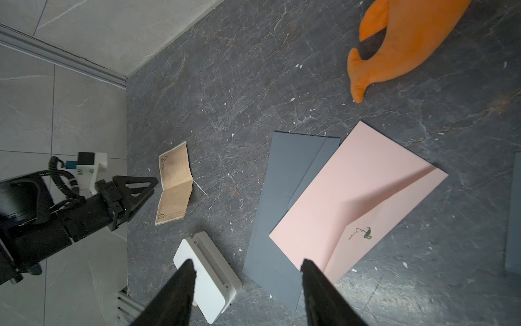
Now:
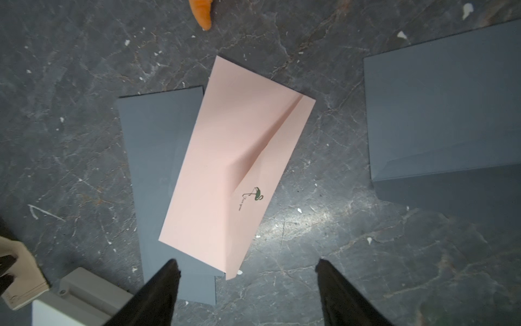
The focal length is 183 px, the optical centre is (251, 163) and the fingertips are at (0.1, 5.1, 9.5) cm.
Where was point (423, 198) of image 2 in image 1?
out of view
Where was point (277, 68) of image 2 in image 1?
[413, 140]
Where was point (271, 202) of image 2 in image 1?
[376, 245]
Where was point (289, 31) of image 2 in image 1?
[432, 115]
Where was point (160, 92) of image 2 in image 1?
[305, 135]
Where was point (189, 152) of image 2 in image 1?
[316, 180]
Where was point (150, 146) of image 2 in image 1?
[285, 167]
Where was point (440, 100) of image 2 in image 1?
out of view
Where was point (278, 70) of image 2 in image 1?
[414, 142]
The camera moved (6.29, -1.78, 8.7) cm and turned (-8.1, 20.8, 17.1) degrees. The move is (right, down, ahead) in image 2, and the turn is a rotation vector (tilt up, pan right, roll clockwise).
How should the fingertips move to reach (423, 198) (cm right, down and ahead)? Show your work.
Match in image 1: out of view, so can't triangulate
Depth by eye ≈ 18.1 cm
Right of the camera ≈ 17.1 cm
Down from the camera ≈ 3.3 cm
From the fingertips = (right, down, depth) − fingertips = (17.1, 3.3, 18.1) − (0.1, 5.1, 9.5) = (17.0, -1.8, 8.6) cm
Between the fingers? no
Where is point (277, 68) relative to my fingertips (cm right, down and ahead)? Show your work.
Match in image 1: (413, 140)
Lens distortion: small
With the camera's turn undone = (413, 140) rotated by (8.1, -20.8, -17.1) degrees = (310, 90)
Parallax in x = 310 − 277 = 33 px
Pixels from centre = 310 − 251 = 59 px
Depth = (focal length × move right − pixels from centre × move ahead) ÷ parallax = (183 × 6.29 − 59 × 8.7) ÷ 33 = (1151.07 − 513.3) ÷ 33 = 637.77 ÷ 33 = 19.3 cm
Right of the camera ≈ 2.8 cm
Down from the camera ≈ -9.3 cm
From the fingertips = (right, down, depth) − fingertips = (2.8, -9.3, 19.3) − (0.1, 5.1, 9.5) = (2.7, -14.4, 9.8) cm
Between the fingers? no
